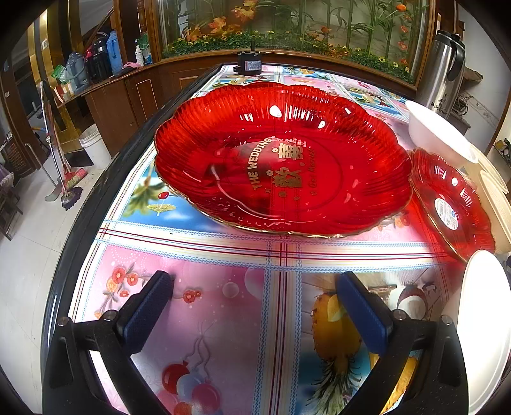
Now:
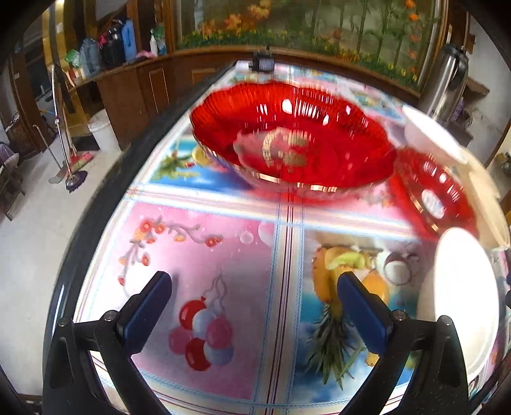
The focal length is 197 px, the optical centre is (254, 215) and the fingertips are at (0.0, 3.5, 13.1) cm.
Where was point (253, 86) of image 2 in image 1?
[234, 90]
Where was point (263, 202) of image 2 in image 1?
[250, 242]
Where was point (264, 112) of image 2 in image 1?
[250, 120]
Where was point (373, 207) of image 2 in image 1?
[384, 230]
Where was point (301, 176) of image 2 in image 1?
[296, 202]
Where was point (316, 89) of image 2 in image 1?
[307, 88]
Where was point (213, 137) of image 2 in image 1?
[188, 159]
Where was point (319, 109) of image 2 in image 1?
[313, 111]
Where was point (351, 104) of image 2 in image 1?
[350, 103]
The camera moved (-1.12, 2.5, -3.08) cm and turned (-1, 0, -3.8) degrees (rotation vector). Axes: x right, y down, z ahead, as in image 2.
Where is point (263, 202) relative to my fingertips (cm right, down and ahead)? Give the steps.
In image 1: (250, 242)
Lens distortion: small
Without the rotation = (250, 242) rotated by (1, 0, 3.8) degrees = (248, 238)
Parallax in y = 238 - 202 = 36 px
Pixels from centre = 238 - 215 = 23 px
Depth = (focal length * move down - pixels from centre * move ahead) / parallax = (197 * 2.5 - 23 * (-3.08)) / 36 = (492.5 - (-70.84)) / 36 = 563.34 / 36 = 15.6 cm
Right of the camera = (x - centre x) * depth / focal length = (263 - 254) * 15.6 / 197 = 0.7 cm
Down from the camera = (y - centre y) * depth / focal length = (202 - 215) * 15.6 / 197 = -1.0 cm
From the fingertips = (right, down, depth) - fingertips = (0.7, -1.0, 15.6) - (0.0, 3.5, 13.1) = (0.7, -4.5, 2.5) cm
Is that point where the fingertips would close? no
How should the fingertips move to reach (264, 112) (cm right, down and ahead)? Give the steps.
In image 1: (250, 120)
Lens distortion: too large to triangulate
Estimated depth ~ 22.1 cm
Right of the camera ~ 1.2 cm
Down from the camera ~ -12.7 cm
From the fingertips = (right, down, depth) - fingertips = (1.2, -12.7, 22.1) - (0.0, 3.5, 13.1) = (1.2, -16.2, 9.0) cm
Is that point where the fingertips would close? no
